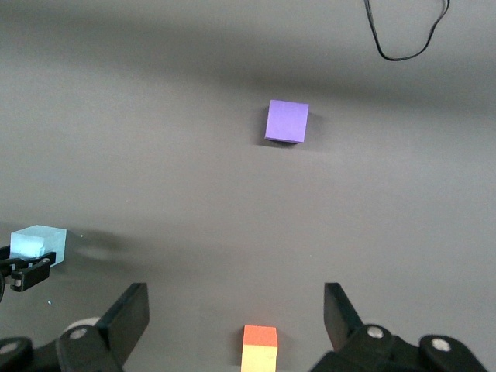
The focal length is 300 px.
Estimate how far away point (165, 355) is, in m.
0.579
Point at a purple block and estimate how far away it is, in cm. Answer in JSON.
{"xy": [287, 120], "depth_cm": 47.5}
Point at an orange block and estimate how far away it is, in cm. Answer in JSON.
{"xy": [260, 344], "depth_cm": 51.8}
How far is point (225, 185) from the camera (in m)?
0.546
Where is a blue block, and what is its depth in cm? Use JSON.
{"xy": [38, 242], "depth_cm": 50.4}
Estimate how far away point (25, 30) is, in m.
0.527
